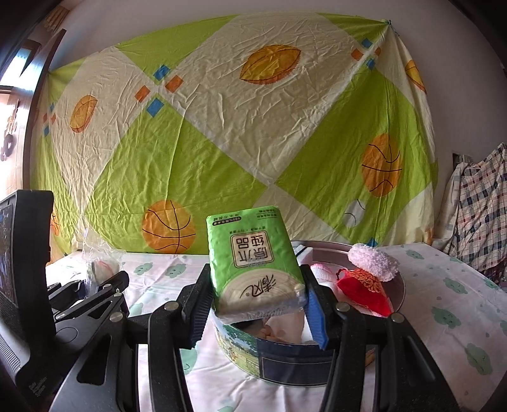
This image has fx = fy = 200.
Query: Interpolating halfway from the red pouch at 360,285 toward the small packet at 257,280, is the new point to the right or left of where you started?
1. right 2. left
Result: 2
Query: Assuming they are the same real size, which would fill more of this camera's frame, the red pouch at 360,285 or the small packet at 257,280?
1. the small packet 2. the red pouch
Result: 1
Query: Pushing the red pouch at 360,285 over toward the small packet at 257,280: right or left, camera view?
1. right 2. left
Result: 2
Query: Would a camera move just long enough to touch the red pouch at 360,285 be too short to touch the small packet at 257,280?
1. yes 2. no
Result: 2
